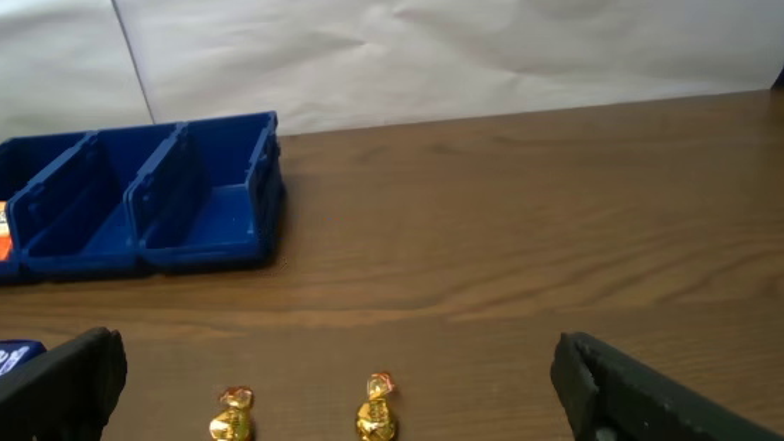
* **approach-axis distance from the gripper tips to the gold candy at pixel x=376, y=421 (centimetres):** 8.8
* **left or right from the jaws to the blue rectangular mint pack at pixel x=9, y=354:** left
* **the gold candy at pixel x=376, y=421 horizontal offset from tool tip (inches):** 0.6 right
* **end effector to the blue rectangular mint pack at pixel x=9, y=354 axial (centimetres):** 14.0
